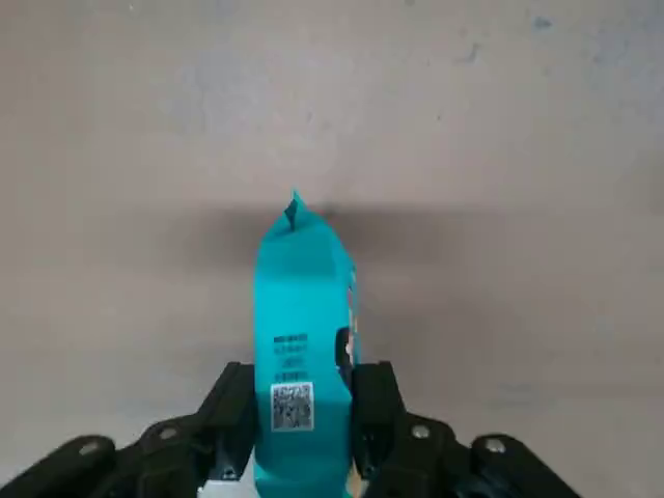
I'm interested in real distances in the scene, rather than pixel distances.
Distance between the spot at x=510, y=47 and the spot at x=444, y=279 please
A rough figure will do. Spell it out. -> Twelve centimetres
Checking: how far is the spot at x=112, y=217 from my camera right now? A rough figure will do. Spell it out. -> Twenty centimetres
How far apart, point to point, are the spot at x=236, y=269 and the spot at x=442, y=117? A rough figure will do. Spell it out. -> Thirteen centimetres
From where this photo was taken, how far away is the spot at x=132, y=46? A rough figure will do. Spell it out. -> Eighteen centimetres
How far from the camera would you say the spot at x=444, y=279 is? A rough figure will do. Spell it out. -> Twenty-one centimetres
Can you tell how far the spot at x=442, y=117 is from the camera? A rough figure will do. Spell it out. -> Nineteen centimetres
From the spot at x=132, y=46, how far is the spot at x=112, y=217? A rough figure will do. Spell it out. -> Eight centimetres
